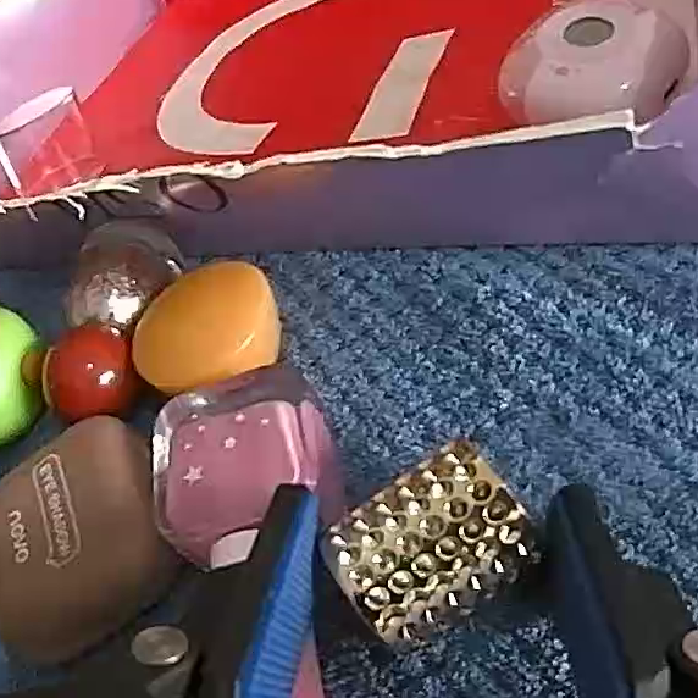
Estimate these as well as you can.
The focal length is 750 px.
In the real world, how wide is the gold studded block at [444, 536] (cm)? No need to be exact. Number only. 3
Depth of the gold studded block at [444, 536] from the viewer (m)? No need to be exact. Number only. 0.12
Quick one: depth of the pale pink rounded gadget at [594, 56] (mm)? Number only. 175
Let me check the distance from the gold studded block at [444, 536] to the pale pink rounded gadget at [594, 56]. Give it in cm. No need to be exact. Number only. 12
